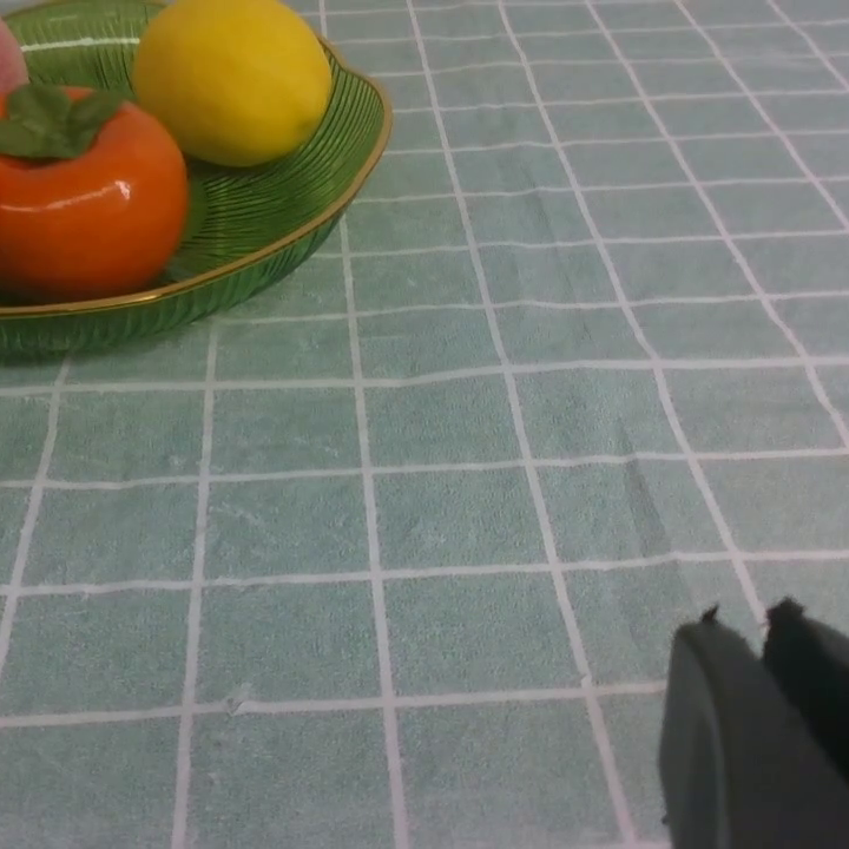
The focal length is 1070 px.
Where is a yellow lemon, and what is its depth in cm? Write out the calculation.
Position in the image: (232, 66)
Edges: (132, 83), (331, 83)
Size in the image = 331 − 132 = 199 px
Physical size ≈ 8.0 cm
Distance = focal length × physical size / size in the image = 1070 × 8.0 / 199 = 43.0 cm
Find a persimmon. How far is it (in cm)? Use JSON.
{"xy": [54, 175], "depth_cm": 34.4}
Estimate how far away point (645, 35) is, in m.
0.541
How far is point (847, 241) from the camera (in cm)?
39.6
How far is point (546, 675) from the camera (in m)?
0.257
